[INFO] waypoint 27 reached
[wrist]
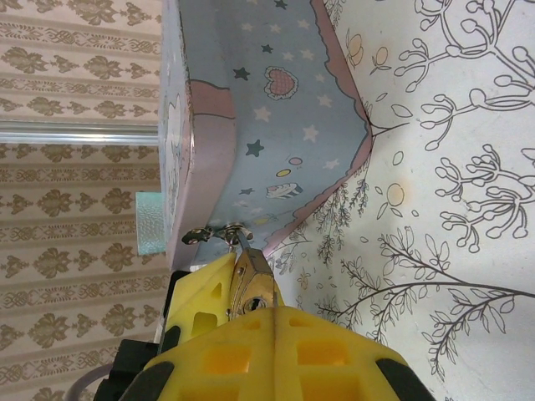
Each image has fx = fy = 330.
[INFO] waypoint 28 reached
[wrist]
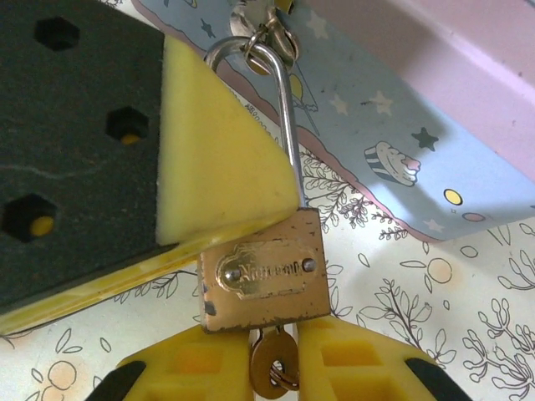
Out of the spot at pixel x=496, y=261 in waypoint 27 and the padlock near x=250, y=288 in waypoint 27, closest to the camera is the spot at pixel x=496, y=261 in waypoint 27.
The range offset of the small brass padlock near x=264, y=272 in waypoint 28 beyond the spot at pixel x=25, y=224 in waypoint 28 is 0.03m.
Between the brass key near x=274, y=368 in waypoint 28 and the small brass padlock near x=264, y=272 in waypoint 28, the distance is 0.02m.
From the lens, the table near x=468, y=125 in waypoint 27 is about 0.09m away.
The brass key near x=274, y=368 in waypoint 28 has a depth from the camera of 0.07m.
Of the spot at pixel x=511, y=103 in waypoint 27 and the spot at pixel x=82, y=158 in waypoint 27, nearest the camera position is the spot at pixel x=511, y=103 in waypoint 27.
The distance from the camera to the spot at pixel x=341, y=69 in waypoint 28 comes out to 0.08m.
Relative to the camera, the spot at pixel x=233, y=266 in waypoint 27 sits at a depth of 0.14m.
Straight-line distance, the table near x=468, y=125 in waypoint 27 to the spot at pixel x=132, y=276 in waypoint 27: 0.79m.
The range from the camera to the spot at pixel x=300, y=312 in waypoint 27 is 0.09m.
